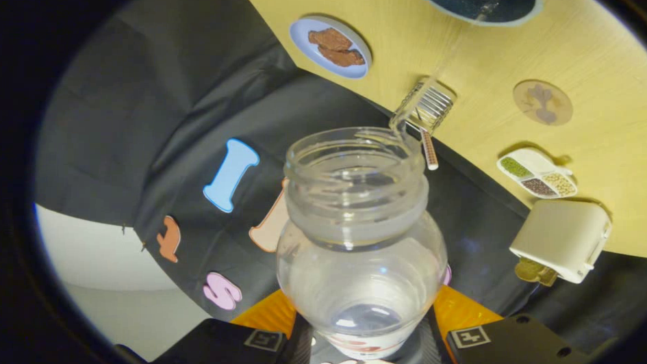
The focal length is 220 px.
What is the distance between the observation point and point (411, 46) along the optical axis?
0.260 meters

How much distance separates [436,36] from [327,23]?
0.556 ft

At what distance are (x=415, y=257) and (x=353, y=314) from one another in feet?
0.115

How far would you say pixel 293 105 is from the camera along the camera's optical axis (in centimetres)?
72.2

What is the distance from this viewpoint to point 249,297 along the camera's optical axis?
78.9cm

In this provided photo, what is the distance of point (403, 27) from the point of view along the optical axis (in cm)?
22.7

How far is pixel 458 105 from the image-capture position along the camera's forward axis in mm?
327

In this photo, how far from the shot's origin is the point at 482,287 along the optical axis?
533 mm

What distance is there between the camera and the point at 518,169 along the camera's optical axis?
1.008 ft

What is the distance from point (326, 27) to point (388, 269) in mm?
420

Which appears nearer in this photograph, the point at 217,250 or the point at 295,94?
the point at 295,94

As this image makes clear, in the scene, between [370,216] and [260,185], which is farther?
[260,185]

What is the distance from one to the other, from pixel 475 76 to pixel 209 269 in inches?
45.18

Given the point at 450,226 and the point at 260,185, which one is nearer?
the point at 450,226

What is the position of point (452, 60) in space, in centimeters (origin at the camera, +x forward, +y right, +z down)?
(23.2, 16.8, -20.2)

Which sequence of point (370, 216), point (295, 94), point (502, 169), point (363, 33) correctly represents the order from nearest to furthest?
point (370, 216)
point (363, 33)
point (502, 169)
point (295, 94)

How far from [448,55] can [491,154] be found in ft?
0.916

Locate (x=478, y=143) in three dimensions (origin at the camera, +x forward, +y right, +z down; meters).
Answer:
(0.386, 0.322, -0.100)

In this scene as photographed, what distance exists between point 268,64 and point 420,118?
2.243 feet

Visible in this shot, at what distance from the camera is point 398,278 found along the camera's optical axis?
7.1 centimetres

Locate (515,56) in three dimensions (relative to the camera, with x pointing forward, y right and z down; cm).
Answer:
(13.8, 19.8, -16.9)

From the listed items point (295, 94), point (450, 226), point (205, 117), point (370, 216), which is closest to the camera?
point (370, 216)

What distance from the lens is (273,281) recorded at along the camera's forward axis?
0.749 metres
